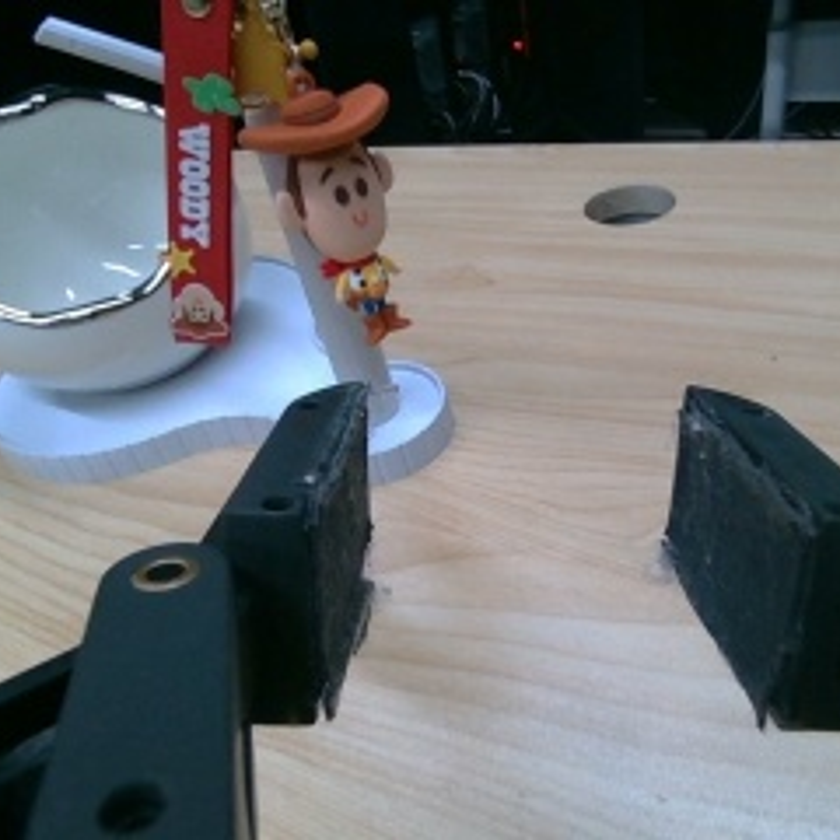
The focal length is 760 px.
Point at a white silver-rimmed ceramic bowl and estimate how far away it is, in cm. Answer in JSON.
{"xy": [43, 215], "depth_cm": 35.4}
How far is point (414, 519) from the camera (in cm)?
26.6
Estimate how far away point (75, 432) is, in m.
0.329
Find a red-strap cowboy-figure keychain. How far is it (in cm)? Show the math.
Position in the image: (201, 103)
Edge pixels: (168, 171), (227, 170)
Size in the image = √((227 − 168)² + (171 − 170)²) = 59 px
Physical size ≈ 1.6 cm
Distance = focal length × physical size / size in the image = 760 × 1.6 / 59 = 20.6 cm
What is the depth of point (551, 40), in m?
1.771
